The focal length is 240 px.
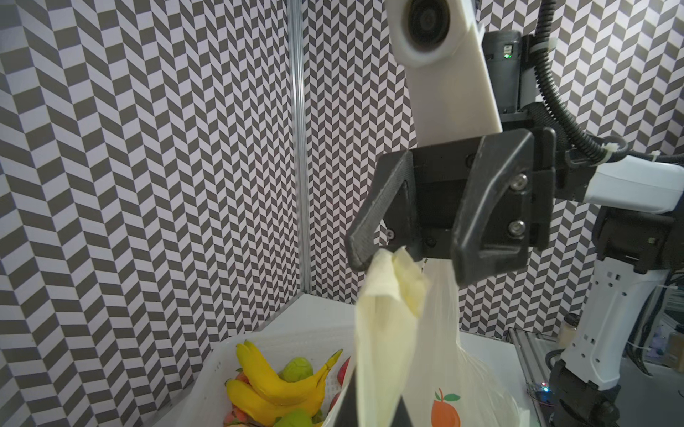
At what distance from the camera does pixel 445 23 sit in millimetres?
109

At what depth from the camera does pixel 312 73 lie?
727 mm

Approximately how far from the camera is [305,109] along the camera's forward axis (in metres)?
0.761

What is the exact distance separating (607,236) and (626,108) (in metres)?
0.392

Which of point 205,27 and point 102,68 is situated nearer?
point 102,68

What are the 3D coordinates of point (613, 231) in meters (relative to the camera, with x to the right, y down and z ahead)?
(0.349, -0.004, 0.341)

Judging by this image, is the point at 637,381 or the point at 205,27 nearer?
the point at 205,27

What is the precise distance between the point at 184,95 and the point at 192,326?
1.474 ft

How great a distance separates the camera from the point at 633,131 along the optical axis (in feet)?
1.756

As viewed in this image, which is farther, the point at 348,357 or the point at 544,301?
the point at 544,301

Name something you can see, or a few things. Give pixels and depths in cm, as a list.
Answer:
- white basket [228, 370]: 47.2 cm

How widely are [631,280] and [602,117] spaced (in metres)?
0.407

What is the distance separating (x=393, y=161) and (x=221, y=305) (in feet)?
2.027

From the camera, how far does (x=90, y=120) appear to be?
13.72 inches

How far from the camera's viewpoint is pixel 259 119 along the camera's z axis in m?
0.632

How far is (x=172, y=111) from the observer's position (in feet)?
1.448

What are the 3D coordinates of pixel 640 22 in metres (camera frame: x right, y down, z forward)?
(0.558, -0.411, 0.494)

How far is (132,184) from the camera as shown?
15.83 inches
